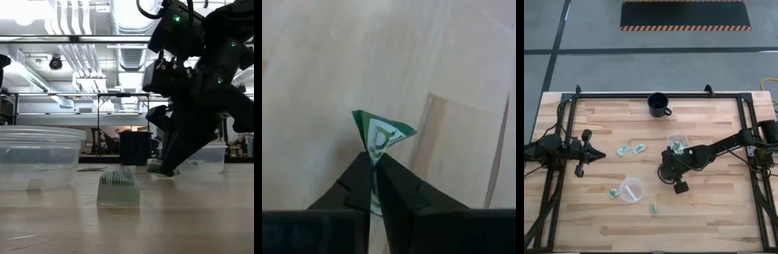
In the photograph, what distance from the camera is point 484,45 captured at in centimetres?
14.0

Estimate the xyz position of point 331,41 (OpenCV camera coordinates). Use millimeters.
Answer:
(-32, -47, 124)

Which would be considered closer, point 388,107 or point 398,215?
point 398,215

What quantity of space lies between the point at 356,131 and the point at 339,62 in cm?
3.9

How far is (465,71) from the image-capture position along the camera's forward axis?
0.135m

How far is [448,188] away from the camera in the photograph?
0.403 ft

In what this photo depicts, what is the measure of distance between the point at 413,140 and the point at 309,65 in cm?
6.8

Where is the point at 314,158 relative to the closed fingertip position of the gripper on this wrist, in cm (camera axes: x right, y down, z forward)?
(-3.2, -0.2, 0.2)

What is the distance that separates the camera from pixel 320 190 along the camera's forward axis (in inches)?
4.33

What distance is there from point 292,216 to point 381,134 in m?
0.079

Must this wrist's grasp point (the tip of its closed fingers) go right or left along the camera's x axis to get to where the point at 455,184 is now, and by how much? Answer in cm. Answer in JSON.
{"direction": "right", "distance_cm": 3.9}

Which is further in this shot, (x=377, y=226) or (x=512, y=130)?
(x=512, y=130)

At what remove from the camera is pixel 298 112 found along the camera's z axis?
114 millimetres

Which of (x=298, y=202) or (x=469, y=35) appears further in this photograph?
(x=469, y=35)

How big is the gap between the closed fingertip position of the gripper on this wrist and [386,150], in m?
0.012

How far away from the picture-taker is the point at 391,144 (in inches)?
4.50

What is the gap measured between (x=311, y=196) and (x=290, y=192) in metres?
0.010

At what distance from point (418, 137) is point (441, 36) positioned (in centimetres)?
6.0

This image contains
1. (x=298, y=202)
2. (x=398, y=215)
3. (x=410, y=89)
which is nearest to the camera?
(x=398, y=215)

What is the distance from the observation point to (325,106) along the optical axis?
117 millimetres

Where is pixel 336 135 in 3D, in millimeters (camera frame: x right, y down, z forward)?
(-27, 4, 116)

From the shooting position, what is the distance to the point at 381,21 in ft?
0.430

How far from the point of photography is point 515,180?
0.130m

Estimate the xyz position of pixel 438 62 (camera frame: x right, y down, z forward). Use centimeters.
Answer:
(2.7, -3.6, 13.3)

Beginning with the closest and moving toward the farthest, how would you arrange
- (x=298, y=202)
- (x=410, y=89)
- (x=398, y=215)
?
(x=398, y=215) → (x=298, y=202) → (x=410, y=89)

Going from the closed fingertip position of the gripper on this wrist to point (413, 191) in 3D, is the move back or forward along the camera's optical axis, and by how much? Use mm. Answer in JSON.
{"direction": "back", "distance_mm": 39}

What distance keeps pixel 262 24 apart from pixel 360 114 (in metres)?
0.075
